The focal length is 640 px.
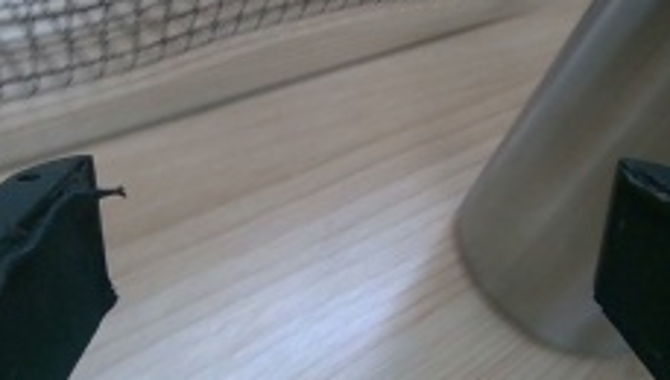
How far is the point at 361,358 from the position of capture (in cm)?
20.6

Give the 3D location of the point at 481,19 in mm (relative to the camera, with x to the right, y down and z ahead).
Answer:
(81, -96, 360)

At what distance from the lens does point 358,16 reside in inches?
13.07

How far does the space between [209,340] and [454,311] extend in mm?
88

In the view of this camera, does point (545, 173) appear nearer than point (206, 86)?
Yes

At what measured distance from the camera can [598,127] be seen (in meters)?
0.179

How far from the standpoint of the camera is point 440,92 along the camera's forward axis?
0.307 m

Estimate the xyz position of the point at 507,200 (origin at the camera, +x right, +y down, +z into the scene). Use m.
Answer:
(0.058, 0.004, 0.215)

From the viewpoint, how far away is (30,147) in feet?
0.744

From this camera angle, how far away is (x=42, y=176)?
8.7cm

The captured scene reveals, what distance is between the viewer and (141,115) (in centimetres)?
25.0

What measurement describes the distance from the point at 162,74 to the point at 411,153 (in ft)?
0.364

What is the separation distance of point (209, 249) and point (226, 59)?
4.09 inches

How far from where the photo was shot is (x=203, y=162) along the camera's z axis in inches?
9.56

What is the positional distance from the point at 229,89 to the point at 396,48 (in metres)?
0.095

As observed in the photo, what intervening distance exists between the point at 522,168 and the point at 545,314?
5.1 cm

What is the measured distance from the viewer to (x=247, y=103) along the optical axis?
0.884 ft

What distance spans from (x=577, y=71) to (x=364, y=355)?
10.8 cm

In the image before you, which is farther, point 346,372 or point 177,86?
point 177,86

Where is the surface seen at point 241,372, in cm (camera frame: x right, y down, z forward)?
(-2.9, 5.6, 19.2)
